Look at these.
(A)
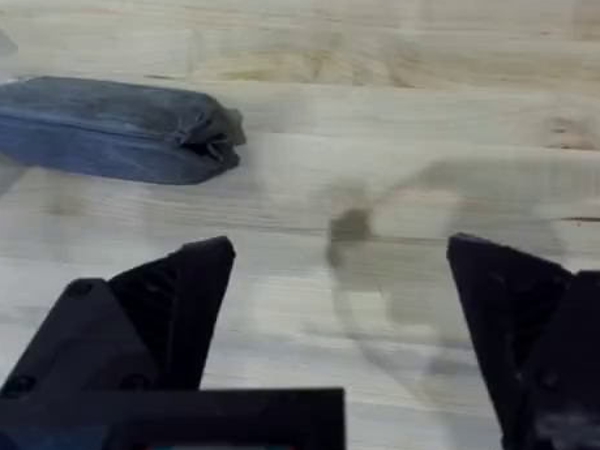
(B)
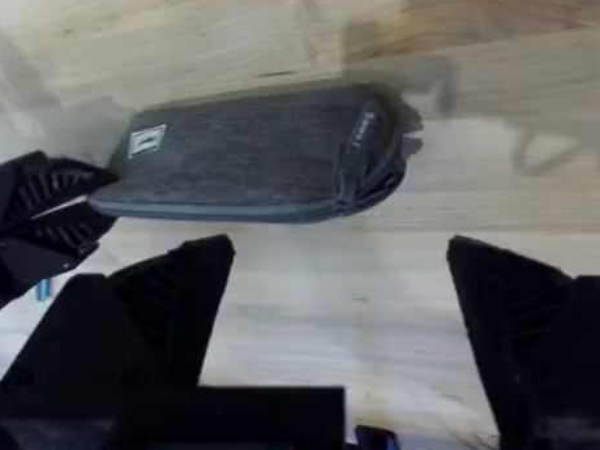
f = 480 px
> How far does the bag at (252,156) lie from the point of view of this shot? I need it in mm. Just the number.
296
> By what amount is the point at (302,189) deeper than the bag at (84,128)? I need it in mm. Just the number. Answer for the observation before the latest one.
59
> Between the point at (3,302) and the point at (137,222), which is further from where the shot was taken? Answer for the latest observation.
point at (137,222)
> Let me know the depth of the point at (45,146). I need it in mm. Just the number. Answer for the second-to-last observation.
409
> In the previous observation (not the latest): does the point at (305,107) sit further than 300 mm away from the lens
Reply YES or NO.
YES.
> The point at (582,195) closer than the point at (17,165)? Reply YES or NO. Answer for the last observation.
YES.
